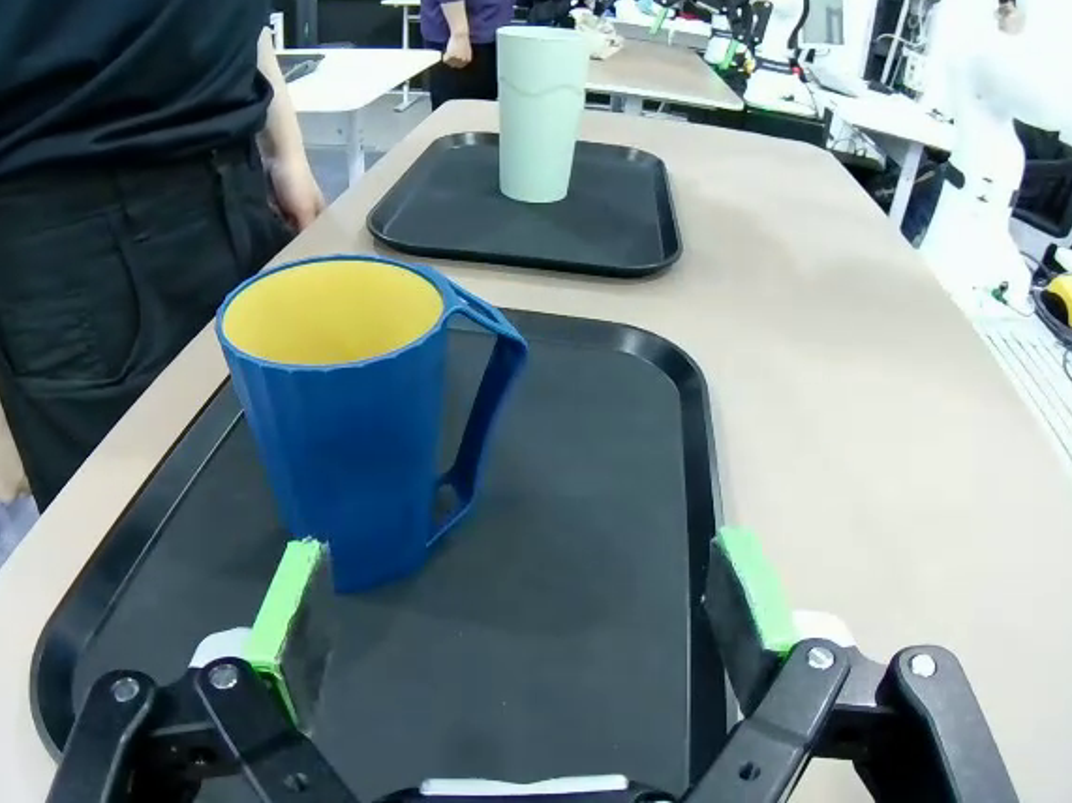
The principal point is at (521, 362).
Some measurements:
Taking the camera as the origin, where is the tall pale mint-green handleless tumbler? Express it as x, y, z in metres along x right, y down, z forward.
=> (0.018, -0.265, 0.554)
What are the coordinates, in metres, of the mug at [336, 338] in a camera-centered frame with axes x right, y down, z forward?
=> (-0.070, -0.010, 0.253)
